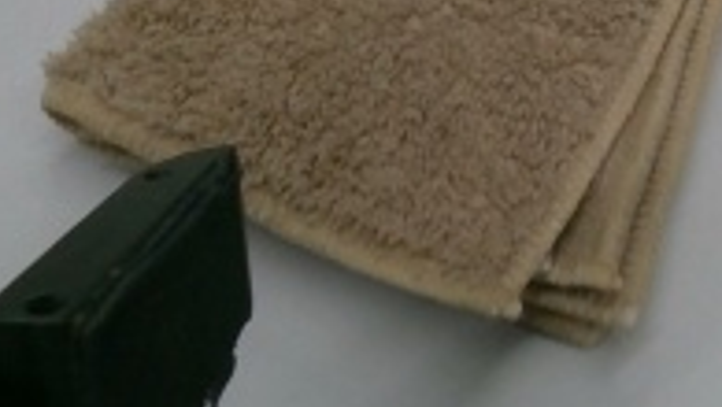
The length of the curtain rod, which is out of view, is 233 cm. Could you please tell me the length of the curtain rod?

233 cm

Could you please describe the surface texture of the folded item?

Fluffy, looped pile

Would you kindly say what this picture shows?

A folded tan cloth lies on a pale, plain surface, with a dark gripper finger reaching in from the lower left.

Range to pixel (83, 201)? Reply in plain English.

About 19.0 cm from the camera.

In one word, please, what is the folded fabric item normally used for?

Drying

